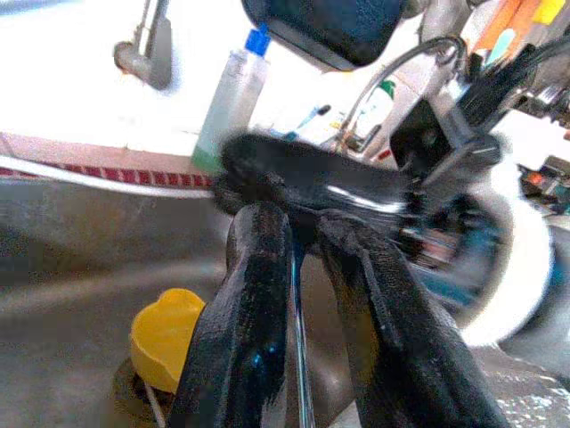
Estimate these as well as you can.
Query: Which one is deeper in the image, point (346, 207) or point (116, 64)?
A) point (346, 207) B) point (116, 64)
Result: B
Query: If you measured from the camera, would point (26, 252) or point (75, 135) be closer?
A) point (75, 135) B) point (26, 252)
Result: B
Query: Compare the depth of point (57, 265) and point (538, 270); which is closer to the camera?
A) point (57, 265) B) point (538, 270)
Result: B
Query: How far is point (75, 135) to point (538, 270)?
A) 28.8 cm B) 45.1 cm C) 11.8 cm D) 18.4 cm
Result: B
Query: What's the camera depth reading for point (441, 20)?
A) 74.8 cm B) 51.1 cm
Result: A
